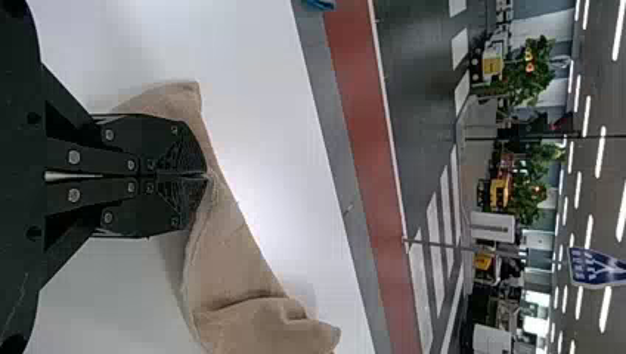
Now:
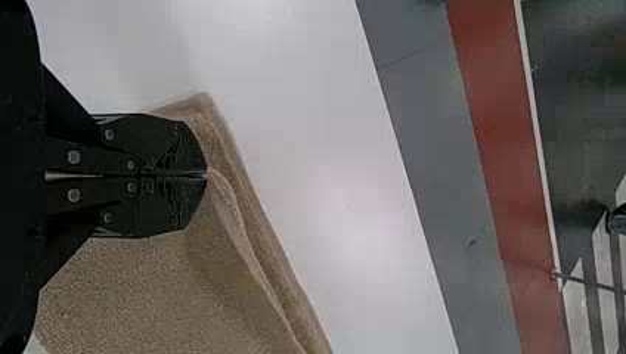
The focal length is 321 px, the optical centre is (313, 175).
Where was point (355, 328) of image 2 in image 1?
[287, 196]
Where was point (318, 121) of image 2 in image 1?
[268, 59]
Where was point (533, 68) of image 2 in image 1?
[386, 76]
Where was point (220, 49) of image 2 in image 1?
[220, 2]
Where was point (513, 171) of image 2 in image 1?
[373, 159]
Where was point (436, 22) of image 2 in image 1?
[316, 29]
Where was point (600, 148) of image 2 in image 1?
[430, 146]
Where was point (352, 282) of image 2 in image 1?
[285, 165]
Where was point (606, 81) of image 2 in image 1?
[433, 96]
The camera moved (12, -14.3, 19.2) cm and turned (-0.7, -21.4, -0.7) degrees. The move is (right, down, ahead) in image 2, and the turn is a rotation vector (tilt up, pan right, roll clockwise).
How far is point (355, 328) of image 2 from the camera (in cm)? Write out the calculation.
Match in image 1: (287, 196)
Lens distortion: small
Corrected for the turn = (287, 196) rotated by (0.7, 21.4, 0.7) degrees = (409, 193)
Shift in y = 193 - 328 = -135 px
Pixels from centre = 193 - 175 = 18 px
Depth = (focal length · move down - pixels from centre · move ahead) / shift = (321 · (-14.3) - 18 · 19.2) / (-135) = (-4590.3 - 345.6) / (-135) = -4935.9 / (-135) = 36.6 cm
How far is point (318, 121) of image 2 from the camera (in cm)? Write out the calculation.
Match in image 1: (268, 59)
Lens distortion: small
Corrected for the turn = (268, 59) rotated by (0.7, 21.4, 0.7) degrees = (391, 52)
Shift in x = 391 - 318 = 73 px
Pixels from centre = 391 - 313 = 78 px
Depth = (focal length · move right - pixels from centre · move ahead) / shift = (321 · 12 - 78 · 19.2) / 73 = (3852 - 1497.6) / 73 = 2354.4 / 73 = 32.3 cm
